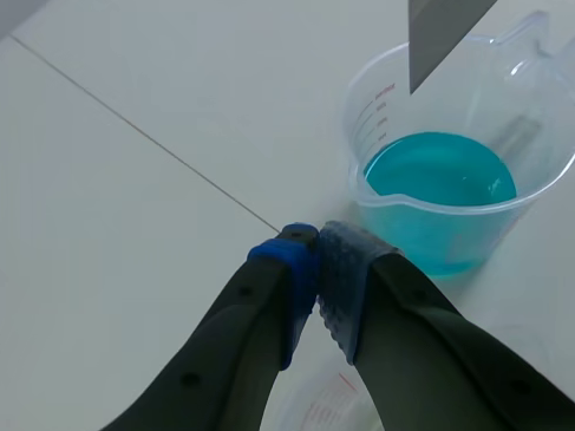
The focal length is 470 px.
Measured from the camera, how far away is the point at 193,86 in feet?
1.117

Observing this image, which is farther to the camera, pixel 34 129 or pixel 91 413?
pixel 34 129

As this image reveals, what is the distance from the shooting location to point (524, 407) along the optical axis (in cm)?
6.2

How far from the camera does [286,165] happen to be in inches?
11.62

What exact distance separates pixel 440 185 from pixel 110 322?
7.97 inches

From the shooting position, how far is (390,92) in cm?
23.6

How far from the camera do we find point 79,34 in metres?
0.391

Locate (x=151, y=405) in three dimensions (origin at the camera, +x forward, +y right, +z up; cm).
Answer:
(6.3, -1.9, -2.6)

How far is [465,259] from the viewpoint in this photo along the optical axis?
23.4cm

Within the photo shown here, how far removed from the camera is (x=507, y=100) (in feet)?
0.760

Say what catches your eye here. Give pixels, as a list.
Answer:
- blue beaker (458, 189)

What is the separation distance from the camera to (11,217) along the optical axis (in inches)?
12.31

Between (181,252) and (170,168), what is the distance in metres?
0.063

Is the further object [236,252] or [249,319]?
[236,252]

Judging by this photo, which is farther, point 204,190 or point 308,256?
point 204,190

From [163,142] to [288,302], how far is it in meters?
0.241

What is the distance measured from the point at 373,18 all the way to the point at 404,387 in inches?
12.24

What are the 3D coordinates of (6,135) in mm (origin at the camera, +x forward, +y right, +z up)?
(351, -216, 62)
